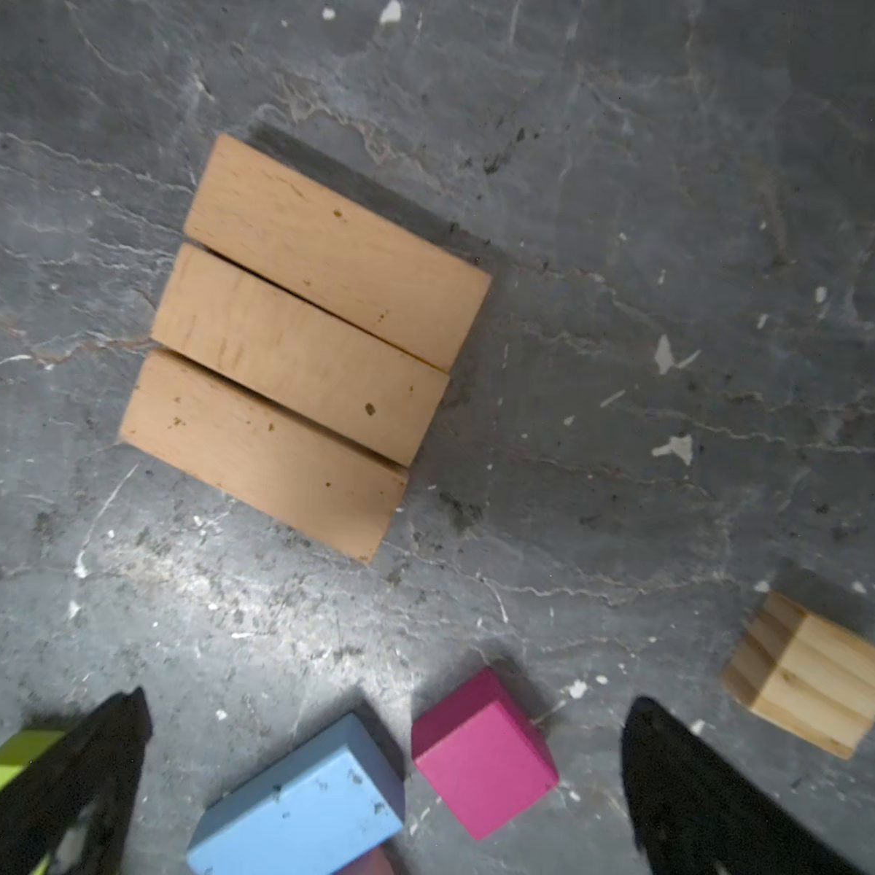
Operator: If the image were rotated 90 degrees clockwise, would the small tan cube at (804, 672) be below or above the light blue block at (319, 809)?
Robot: Below
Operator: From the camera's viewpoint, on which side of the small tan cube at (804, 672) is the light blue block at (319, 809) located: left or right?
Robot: Left
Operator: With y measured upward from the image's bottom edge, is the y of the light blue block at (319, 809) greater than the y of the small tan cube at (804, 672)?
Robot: No
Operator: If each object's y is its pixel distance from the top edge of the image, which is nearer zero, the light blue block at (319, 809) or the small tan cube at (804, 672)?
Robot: The small tan cube
